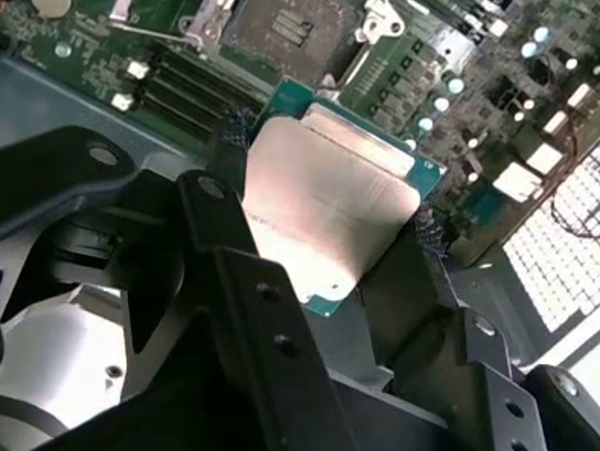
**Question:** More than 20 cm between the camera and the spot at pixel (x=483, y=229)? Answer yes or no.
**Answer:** yes

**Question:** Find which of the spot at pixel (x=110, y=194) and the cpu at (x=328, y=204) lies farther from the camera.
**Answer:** The cpu at (x=328, y=204) is the farther one.

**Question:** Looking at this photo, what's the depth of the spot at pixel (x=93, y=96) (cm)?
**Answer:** Around 33 cm.

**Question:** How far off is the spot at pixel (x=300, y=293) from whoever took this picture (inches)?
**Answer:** It's roughly 6 in from the lens.

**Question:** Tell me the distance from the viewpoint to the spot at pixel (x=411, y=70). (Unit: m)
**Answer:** Maybe 0.33 m.

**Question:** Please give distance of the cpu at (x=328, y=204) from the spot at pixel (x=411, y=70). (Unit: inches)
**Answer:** approx 8 in

